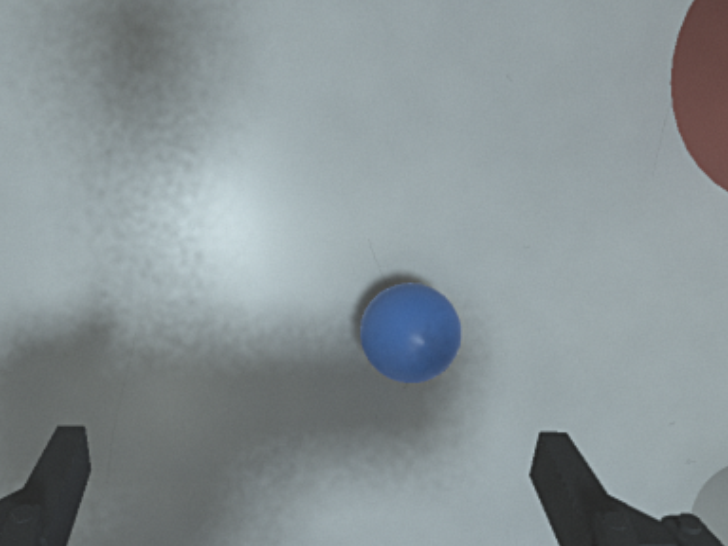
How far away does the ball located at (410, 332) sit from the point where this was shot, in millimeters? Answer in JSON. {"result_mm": 282}
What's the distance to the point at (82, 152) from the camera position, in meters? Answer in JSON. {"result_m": 0.280}
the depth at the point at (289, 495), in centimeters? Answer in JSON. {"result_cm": 32.0}
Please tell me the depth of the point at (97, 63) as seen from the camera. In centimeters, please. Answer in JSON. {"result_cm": 27.7}
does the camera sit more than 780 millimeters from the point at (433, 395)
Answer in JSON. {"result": false}
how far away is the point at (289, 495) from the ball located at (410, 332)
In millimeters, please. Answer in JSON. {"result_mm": 97}
